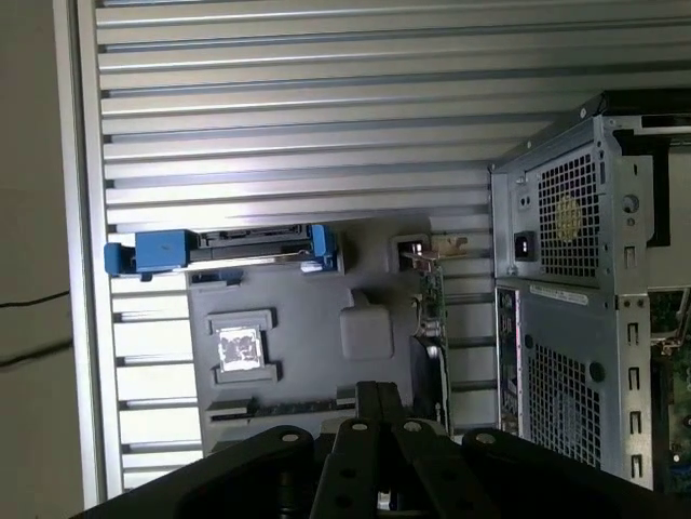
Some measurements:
[request] Find the real distance, not the image one, between the spot at pixel <220, 60> and the spot at pixel <524, 462>. Report lengths in meters.
[reply] roughly 0.386 meters
[request] Looking at this photo, what's the depth of the spot at pixel <524, 462> in meters?
[reply] It's about 0.096 meters away.
[request] What's the depth to the spot at pixel <216, 245> in meters?
[reply] It's roughly 0.226 meters from the lens.
[request] In terms of distance to the camera, which is greater: the spot at pixel <525, 380> or the spot at pixel <430, 151>?
[reply] I think the spot at pixel <430, 151>.
